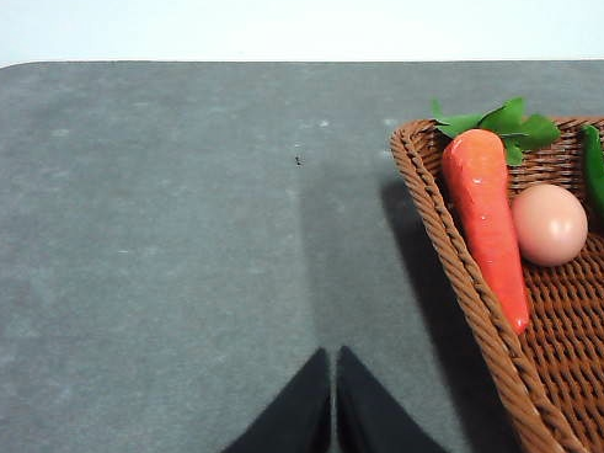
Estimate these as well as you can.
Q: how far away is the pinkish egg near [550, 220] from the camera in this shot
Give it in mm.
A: 316 millimeters
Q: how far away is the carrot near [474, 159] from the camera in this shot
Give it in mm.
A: 336 millimeters
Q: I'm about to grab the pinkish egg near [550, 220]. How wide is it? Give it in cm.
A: 4.1 centimeters
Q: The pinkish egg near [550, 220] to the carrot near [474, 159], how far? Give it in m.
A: 0.057 meters
